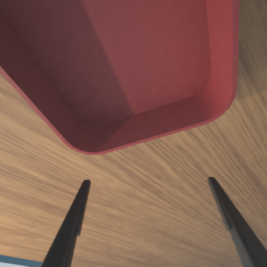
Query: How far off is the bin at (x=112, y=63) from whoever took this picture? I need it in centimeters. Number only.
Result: 22
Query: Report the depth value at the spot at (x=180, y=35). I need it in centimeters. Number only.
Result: 20
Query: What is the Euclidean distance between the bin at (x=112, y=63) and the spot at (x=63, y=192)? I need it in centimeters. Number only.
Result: 33
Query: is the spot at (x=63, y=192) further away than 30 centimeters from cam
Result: Yes.
